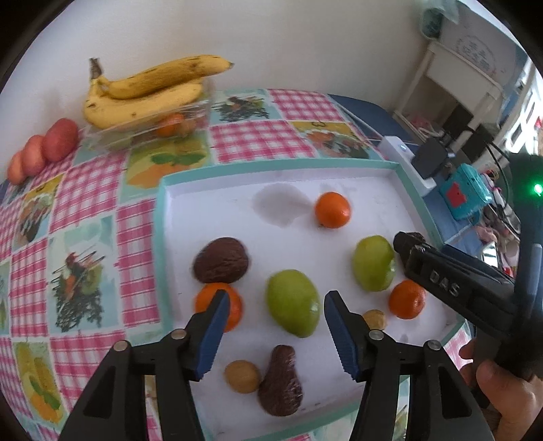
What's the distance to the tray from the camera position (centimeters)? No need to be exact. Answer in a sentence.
From where the picture was taken, the tray is about 16 centimeters away.
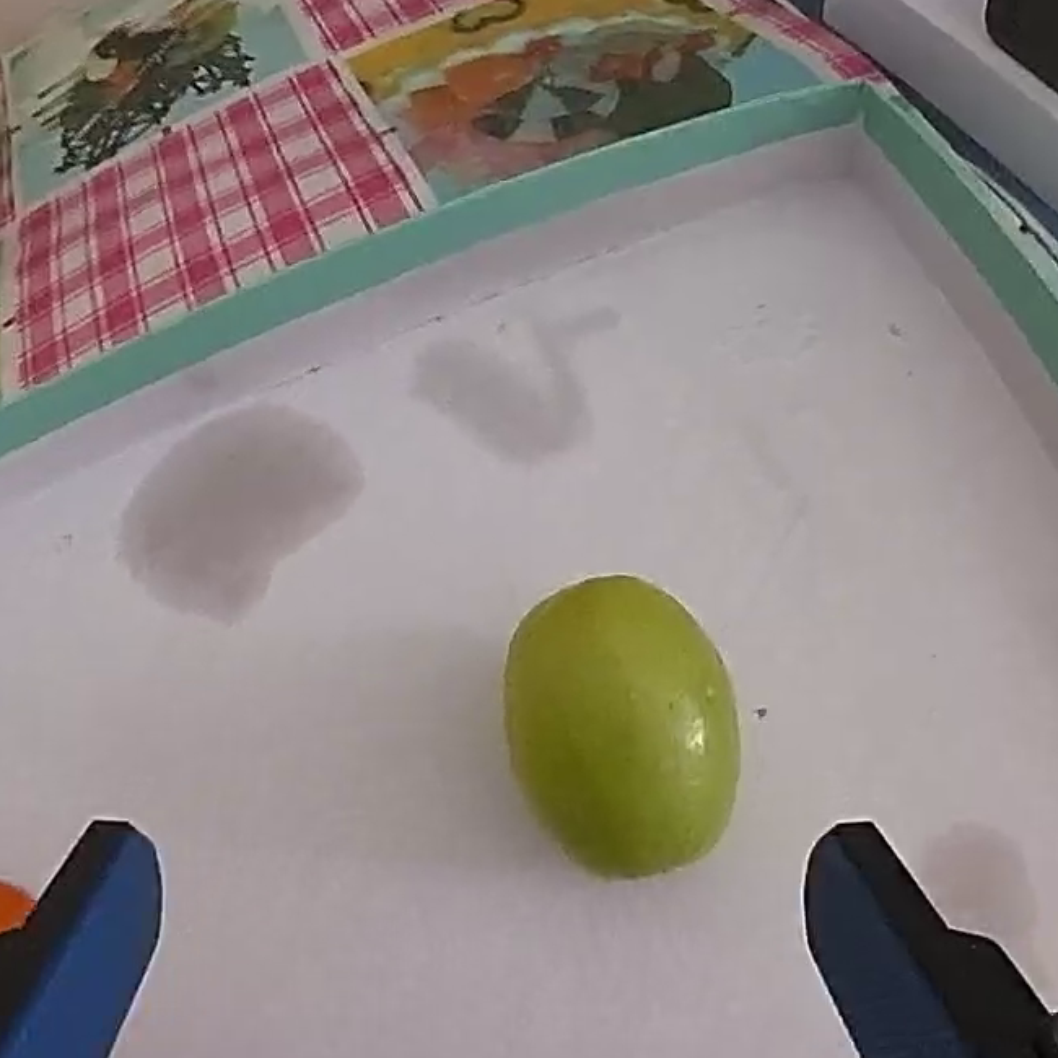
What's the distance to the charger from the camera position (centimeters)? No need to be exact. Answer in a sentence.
From where the picture was taken, the charger is about 20 centimeters away.
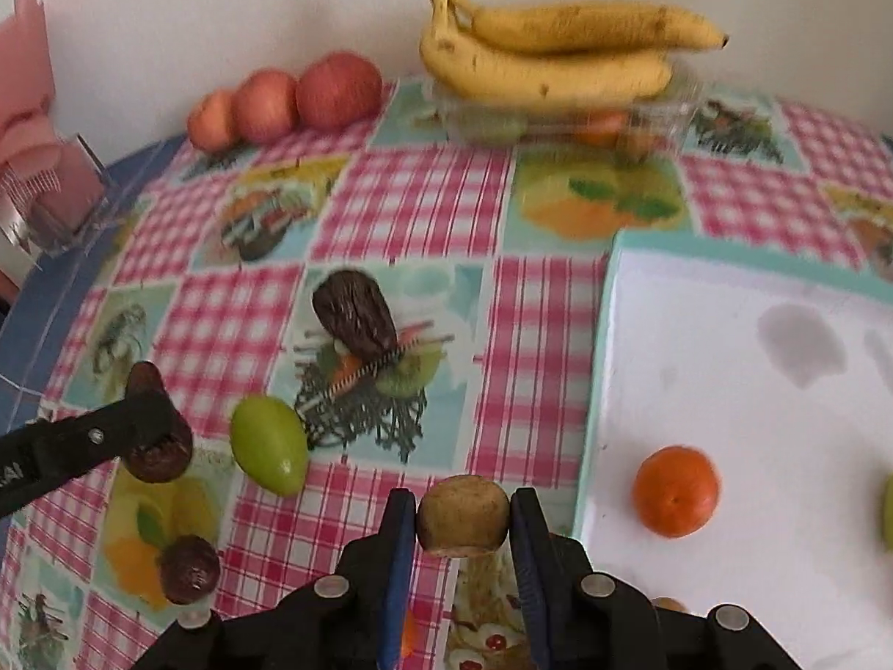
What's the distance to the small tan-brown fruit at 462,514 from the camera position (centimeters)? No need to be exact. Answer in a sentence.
From where the picture was taken, the small tan-brown fruit at 462,514 is about 11 centimeters away.
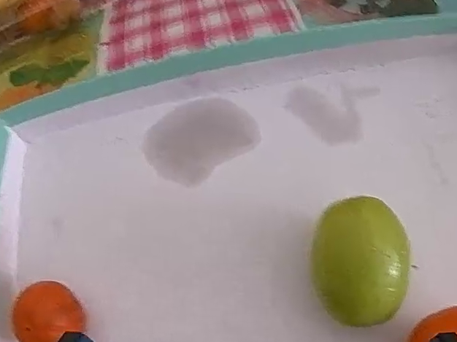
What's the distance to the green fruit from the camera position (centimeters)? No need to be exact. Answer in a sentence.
From where the picture was taken, the green fruit is about 16 centimeters away.
